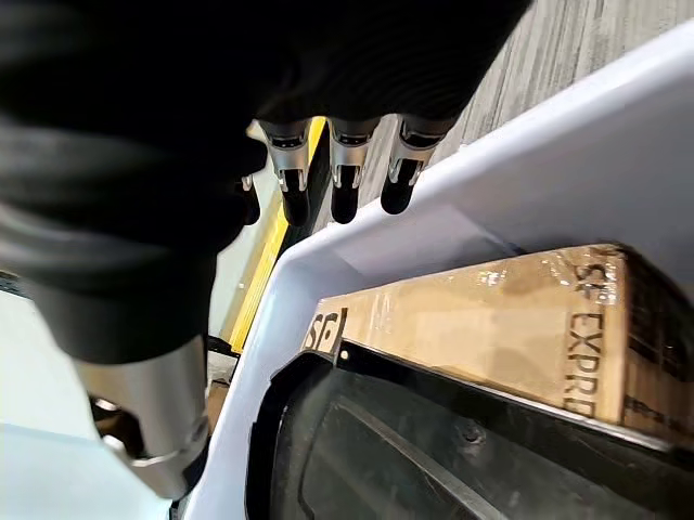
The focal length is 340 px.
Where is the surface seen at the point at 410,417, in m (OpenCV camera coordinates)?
(0.048, 0.085, 0.206)

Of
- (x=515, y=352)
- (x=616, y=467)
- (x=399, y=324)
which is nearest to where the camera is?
(x=616, y=467)

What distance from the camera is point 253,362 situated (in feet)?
1.278

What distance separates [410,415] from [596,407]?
0.329 ft

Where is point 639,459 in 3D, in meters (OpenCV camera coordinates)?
(0.109, 0.065, 0.120)

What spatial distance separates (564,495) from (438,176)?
0.168 meters

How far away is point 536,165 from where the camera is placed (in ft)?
0.544

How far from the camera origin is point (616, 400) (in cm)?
12.3

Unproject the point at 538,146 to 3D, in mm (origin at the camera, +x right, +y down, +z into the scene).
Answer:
(96, -60, 158)

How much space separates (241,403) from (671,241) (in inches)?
15.03

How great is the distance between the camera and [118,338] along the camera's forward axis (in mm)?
63

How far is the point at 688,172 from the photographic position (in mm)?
137

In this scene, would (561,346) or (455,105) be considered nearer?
(455,105)

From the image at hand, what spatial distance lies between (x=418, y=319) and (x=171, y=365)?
6.92 inches

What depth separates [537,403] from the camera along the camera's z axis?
14.4cm

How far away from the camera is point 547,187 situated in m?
0.173

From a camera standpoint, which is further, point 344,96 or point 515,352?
point 515,352

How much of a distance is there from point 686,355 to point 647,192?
7.2cm

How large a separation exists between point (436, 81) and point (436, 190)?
0.149 metres

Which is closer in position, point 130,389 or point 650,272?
point 130,389

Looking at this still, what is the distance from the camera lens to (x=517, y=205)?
19.1 cm

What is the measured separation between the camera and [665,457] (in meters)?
0.115

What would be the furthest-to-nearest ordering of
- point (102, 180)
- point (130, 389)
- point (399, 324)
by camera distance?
point (399, 324) > point (130, 389) > point (102, 180)
